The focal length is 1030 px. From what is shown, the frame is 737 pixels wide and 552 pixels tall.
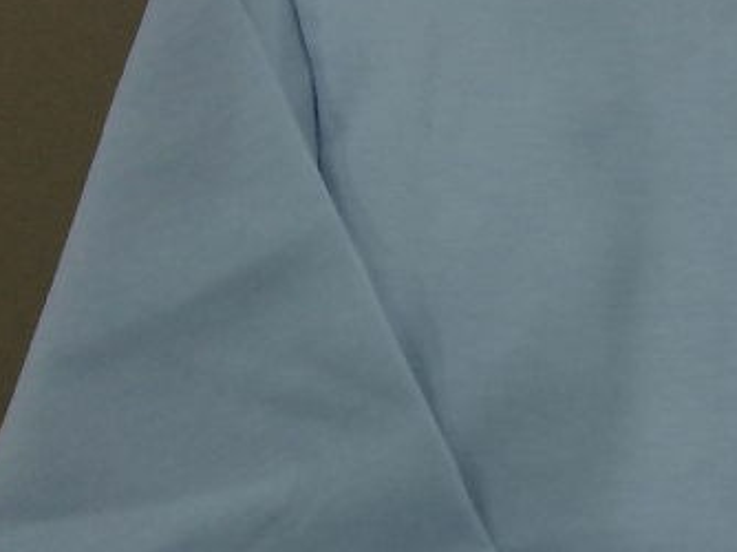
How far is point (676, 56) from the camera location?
203 millimetres

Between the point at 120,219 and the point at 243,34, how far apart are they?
0.045 metres

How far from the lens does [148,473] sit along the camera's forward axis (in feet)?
0.643

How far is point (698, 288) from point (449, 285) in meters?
0.048

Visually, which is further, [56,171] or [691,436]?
[56,171]

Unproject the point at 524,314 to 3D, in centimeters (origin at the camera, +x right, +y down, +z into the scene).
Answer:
(3.0, 0.7, 19.6)

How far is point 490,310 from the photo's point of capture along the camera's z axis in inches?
7.75

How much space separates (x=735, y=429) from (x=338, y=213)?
0.286 ft

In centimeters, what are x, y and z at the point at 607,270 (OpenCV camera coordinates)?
(4.6, -0.1, 19.6)

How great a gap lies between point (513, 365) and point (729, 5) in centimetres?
8.7

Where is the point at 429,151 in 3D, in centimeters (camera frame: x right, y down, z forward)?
(1.2, -2.5, 20.4)

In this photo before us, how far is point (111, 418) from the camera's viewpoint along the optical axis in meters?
0.199

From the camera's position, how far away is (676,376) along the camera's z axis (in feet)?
0.627

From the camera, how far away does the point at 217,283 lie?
0.203 metres

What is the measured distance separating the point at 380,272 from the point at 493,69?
0.047 metres

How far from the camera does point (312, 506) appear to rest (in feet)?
0.631

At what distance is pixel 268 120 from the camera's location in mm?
208

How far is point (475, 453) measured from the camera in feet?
0.629

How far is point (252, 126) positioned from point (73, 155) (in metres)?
0.036
